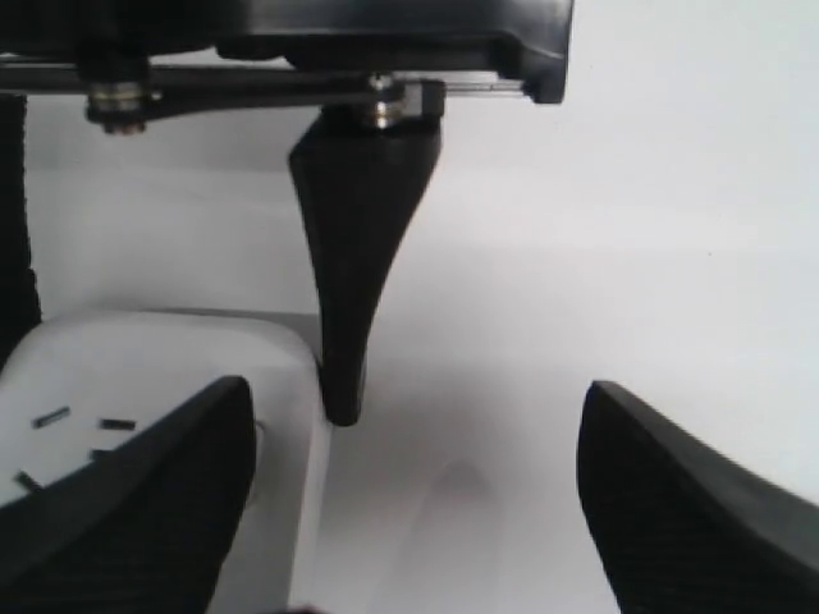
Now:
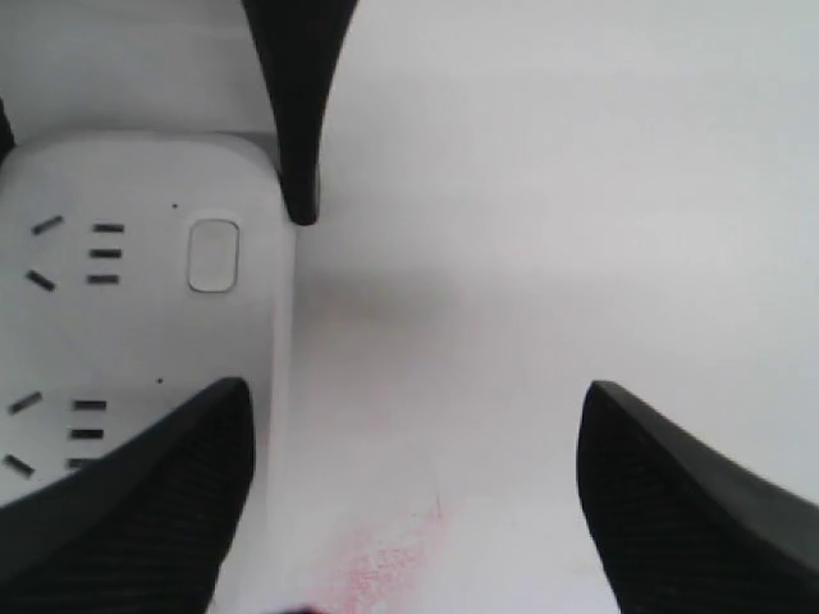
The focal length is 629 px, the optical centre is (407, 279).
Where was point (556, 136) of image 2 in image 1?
[629, 330]
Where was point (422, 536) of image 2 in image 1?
out of view
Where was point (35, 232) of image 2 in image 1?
[36, 425]
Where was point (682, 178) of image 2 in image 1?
[783, 385]
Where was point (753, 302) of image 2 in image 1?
out of view
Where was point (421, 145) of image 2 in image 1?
[477, 334]
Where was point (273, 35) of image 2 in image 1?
[324, 221]
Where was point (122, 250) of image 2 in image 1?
hidden
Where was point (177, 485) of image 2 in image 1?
on the gripper
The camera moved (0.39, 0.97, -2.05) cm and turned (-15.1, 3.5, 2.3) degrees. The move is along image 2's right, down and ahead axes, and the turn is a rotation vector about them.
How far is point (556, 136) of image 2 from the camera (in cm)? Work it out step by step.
Same point in image 1: (629, 330)
Lens distortion: small
With the camera's turn undone = (629, 330) rotated by (15.1, -3.5, -2.3) degrees = (588, 155)
Disparity in x = 588 - 556 = 32 px
Pixels from centre = 588 - 407 = 181 px
Depth = (focal length * move right - pixels from centre * move ahead) / disparity = (629 * 0.39 - 181 * (-2.05)) / 32 = (245.31 - (-371.05)) / 32 = 616.36 / 32 = 19.3 cm
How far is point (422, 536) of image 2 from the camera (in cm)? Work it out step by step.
Same point in image 1: out of view, so can't triangulate
Estimated depth: about 17.2 cm
